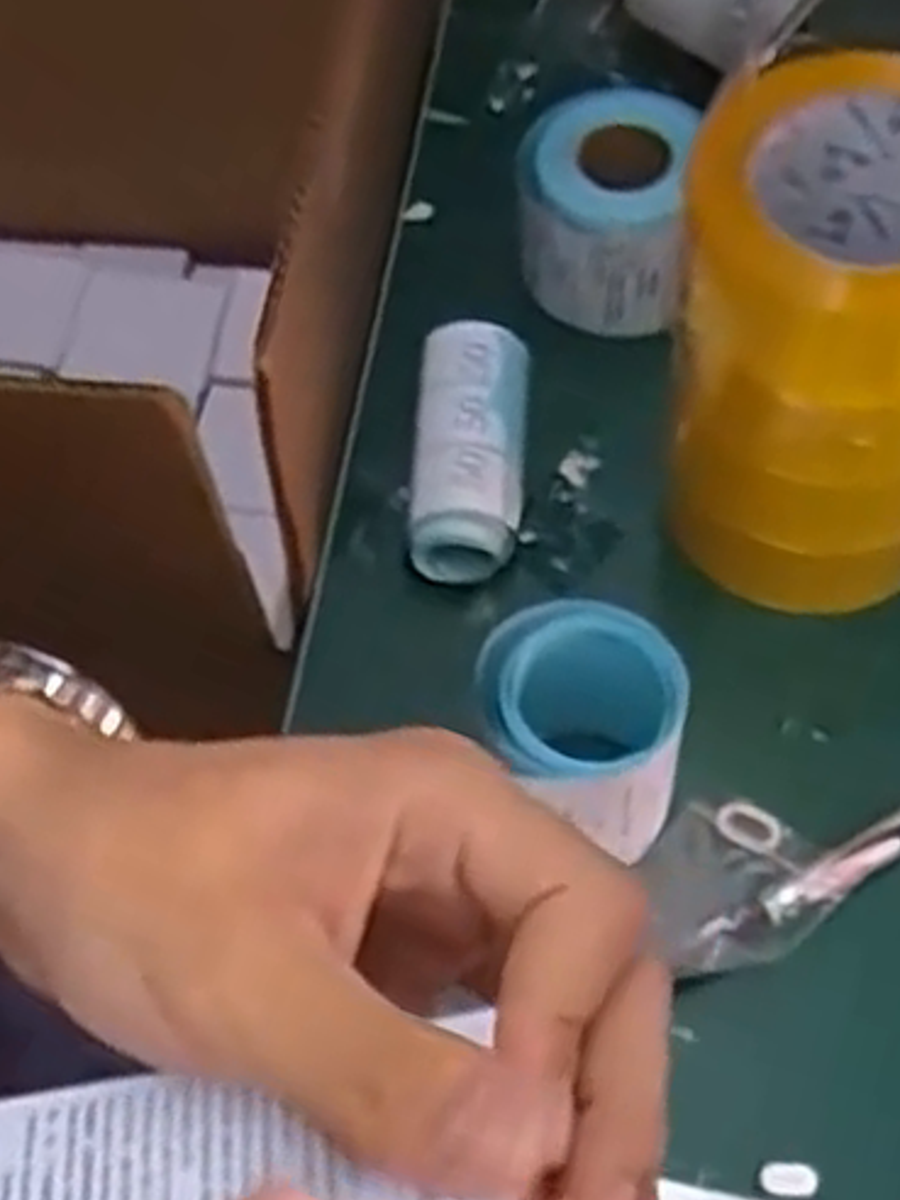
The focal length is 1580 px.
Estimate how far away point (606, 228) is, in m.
0.67
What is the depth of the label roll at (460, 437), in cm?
65.9
